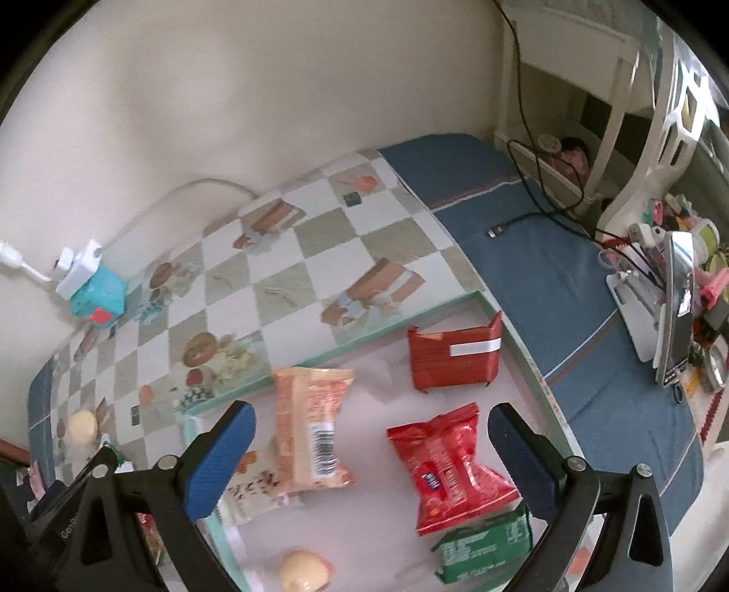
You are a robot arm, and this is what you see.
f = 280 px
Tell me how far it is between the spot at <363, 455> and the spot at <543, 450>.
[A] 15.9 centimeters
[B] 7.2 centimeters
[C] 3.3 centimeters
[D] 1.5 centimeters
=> A
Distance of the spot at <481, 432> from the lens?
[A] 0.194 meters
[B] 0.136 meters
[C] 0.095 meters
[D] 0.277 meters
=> A
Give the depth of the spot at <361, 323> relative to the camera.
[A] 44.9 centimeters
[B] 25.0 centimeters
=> B
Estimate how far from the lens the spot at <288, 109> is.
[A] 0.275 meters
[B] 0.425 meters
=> A
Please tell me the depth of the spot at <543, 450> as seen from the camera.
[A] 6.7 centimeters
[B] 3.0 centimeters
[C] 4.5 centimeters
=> A
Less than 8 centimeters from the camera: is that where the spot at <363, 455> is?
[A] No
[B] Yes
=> A
